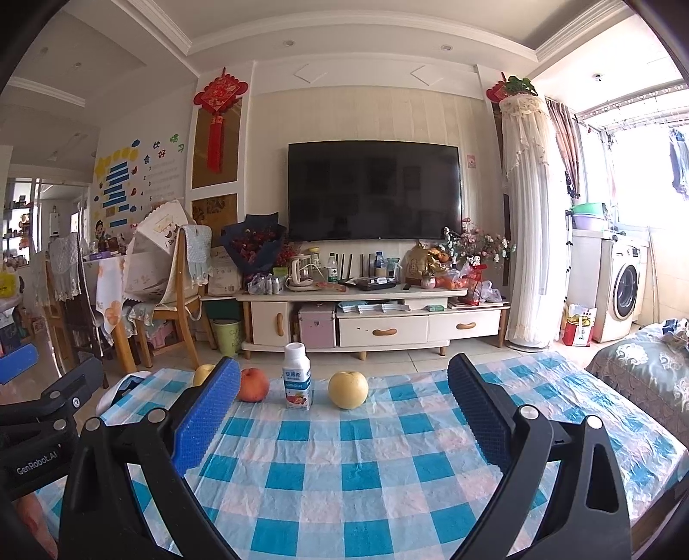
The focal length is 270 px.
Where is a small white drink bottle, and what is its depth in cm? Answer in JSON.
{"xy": [297, 376], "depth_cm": 47.5}
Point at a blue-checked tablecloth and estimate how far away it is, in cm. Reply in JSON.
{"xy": [379, 465], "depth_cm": 33.5}
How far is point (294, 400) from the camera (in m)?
0.486
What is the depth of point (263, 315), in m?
1.589
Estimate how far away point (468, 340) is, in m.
1.813
